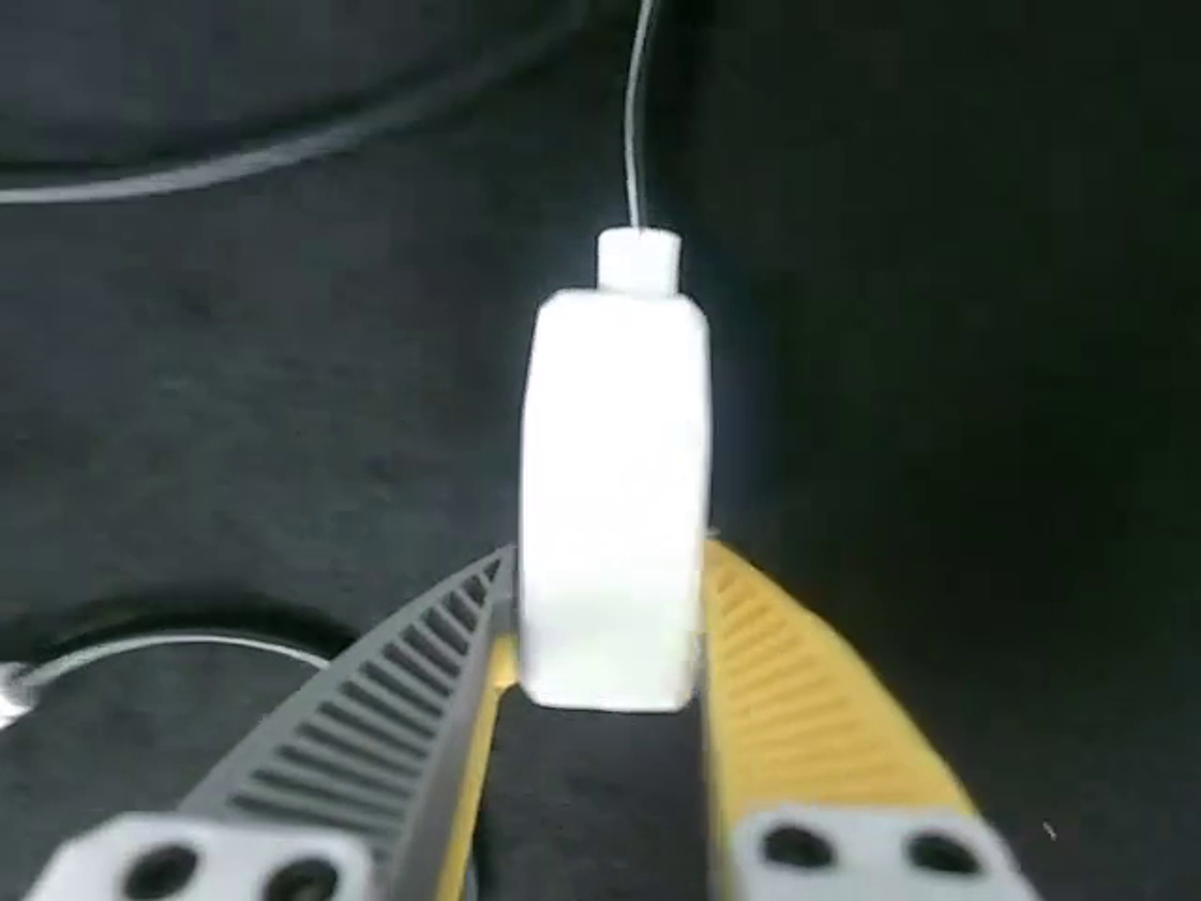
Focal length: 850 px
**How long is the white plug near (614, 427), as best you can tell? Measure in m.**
0.063 m

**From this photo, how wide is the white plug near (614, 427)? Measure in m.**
0.024 m

